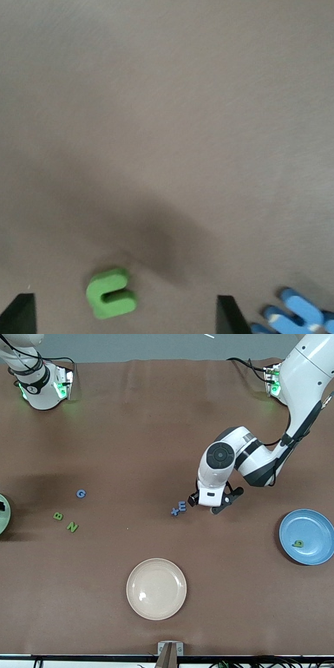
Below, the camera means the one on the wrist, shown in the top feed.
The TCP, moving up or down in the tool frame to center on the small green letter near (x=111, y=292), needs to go 0.3 centimetres up.
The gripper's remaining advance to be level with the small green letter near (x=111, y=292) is 2.3 centimetres.
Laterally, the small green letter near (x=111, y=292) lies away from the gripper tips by 0.9 centimetres left.
